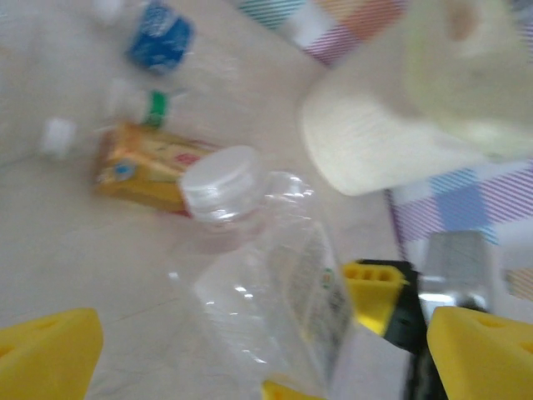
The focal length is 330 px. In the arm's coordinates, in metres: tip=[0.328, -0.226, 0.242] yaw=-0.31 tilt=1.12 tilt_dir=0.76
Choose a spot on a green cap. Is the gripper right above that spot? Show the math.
Green cap: pixel (156, 109)
Where the gripper would land: (48, 348)
Offset right in the picture ≈ 0.025 m
Offset up in the picture ≈ 0.201 m
Picture right, in the arm's axes = (cos(yaw), sin(yaw)) = (cos(-0.31), sin(-0.31)) = (0.952, -0.305)
Picture up, in the arm's axes = (-sin(yaw), cos(yaw)) = (0.305, 0.952)
Move = offset right * picture right + offset up * picture up = 0.025 * (0.952, -0.305) + 0.201 * (0.305, 0.952) = (0.085, 0.184) m
Goal = tip + move = (0.328, -0.226) + (0.085, 0.184) = (0.413, -0.042) m
Distance to move = sqrt(0.085^2 + 0.184^2) = 0.203 m
Lined up (within 0.02 m)? 0.203 >= 0.02, so no
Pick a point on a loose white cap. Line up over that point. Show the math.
Loose white cap: pixel (57, 137)
Where the gripper would land: (48, 348)
Offset right in the picture ≈ -0.041 m (measured in the arm's xy plane; from this camera angle, the point appears right of the landing spot)
Offset up in the picture ≈ 0.138 m
Picture right, in the arm's axes = (cos(yaw), sin(yaw)) = (cos(-0.31), sin(-0.31)) = (0.952, -0.305)
Picture up, in the arm's axes = (-sin(yaw), cos(yaw)) = (0.305, 0.952)
Move = offset right * picture right + offset up * picture up = -0.041 * (0.952, -0.305) + 0.138 * (0.305, 0.952) = (0.003, 0.144) m
Goal = tip + move = (0.328, -0.226) + (0.003, 0.144) = (0.331, -0.082) m
Distance to move = sqrt(0.003^2 + 0.144^2) = 0.144 m
Lined up before moving (within 0.02 m)? 0.144 >= 0.02, so no
